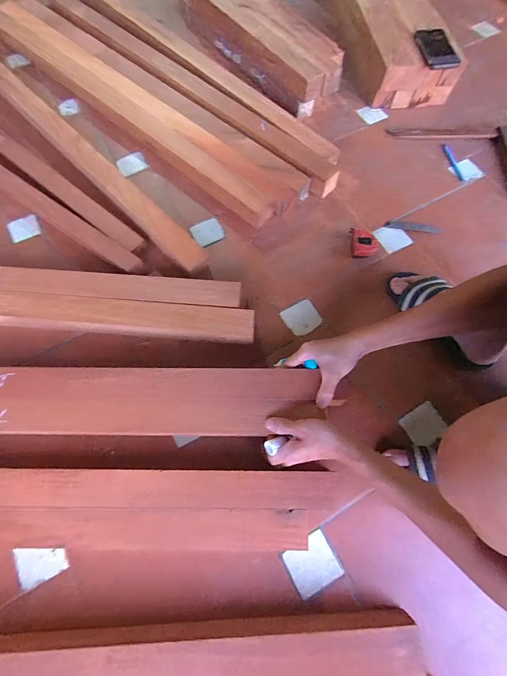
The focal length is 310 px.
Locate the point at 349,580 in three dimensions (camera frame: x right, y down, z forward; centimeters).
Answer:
(15.3, 38.7, 49.1)

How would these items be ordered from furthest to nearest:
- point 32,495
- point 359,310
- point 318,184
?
point 318,184 > point 359,310 > point 32,495

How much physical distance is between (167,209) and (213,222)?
154 millimetres

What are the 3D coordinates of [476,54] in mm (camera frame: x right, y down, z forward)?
(730, -928, 1009)

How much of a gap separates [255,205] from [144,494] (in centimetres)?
61.2

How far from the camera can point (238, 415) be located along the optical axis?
1.689ft

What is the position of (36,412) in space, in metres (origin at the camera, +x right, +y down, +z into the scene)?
(-0.365, 0.126, 0.518)

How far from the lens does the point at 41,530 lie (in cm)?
46.5

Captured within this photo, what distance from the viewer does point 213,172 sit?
2.400 feet

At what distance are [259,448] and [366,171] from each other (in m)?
0.726

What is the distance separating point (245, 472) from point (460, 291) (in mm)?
423

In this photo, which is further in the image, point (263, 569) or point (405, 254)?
point (405, 254)

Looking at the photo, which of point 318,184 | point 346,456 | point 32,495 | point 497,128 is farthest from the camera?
point 497,128

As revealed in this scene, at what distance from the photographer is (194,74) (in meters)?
0.854

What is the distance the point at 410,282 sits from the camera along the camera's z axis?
0.641 meters

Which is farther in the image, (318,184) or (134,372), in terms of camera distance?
(318,184)

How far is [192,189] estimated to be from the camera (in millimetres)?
768

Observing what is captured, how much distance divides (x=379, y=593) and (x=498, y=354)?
0.462 metres

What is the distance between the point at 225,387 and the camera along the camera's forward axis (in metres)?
0.526

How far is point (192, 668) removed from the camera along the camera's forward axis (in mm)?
411

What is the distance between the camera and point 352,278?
0.699m

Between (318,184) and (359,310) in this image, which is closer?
(359,310)

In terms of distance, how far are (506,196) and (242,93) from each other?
738 millimetres
